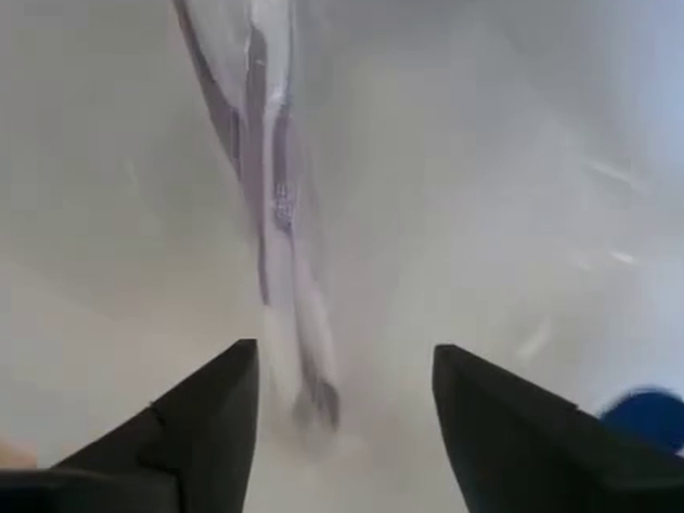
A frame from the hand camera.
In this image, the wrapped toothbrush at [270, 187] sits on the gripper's left.
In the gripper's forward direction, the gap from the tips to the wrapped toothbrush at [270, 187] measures 35 mm.
